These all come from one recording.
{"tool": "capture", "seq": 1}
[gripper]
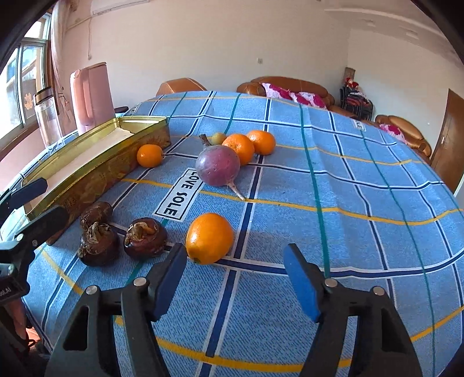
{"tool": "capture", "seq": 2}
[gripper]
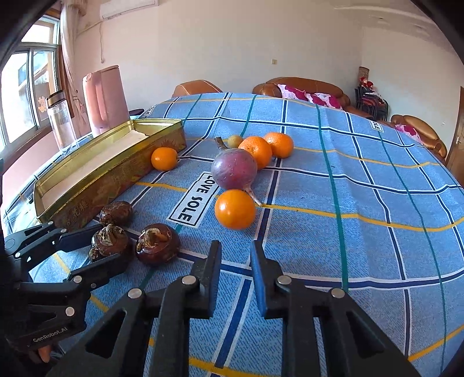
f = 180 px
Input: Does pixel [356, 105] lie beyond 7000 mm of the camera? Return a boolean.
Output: false
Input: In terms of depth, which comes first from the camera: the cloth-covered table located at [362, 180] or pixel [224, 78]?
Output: cloth-covered table located at [362, 180]
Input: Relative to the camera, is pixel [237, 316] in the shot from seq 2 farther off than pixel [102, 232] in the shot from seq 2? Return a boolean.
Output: false
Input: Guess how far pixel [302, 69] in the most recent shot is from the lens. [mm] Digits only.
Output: 2286
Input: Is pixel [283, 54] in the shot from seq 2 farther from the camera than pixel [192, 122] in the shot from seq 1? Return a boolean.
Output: true
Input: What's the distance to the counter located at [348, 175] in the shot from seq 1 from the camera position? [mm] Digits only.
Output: 242
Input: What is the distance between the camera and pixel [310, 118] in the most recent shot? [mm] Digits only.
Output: 326
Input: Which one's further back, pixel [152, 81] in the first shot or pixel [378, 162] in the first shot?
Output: pixel [152, 81] in the first shot
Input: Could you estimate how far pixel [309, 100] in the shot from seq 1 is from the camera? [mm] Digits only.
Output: 2255
